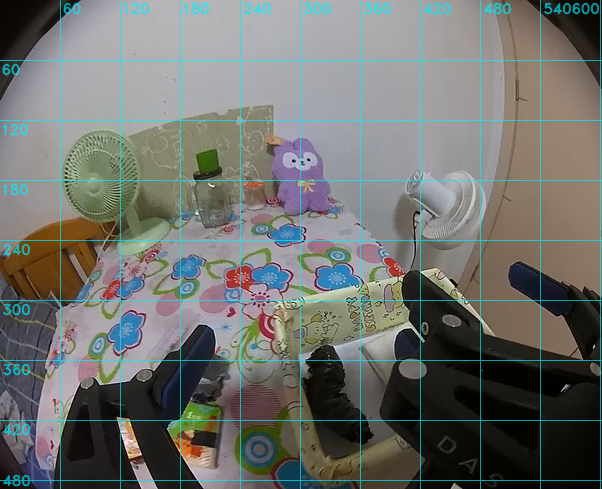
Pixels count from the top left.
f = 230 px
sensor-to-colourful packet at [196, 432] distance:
16 centimeters.
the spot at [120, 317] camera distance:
31 centimeters.
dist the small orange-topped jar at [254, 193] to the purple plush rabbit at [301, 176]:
13 centimeters.
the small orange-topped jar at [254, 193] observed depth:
58 centimeters.
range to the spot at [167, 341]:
26 centimeters.
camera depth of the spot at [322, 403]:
18 centimeters.
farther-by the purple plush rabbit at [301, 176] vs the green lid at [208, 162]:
9 centimeters.
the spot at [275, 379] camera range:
24 centimeters.
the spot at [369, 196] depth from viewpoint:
76 centimeters.
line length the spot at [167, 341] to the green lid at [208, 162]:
39 centimeters.
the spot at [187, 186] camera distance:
59 centimeters.
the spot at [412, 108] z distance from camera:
60 centimeters.
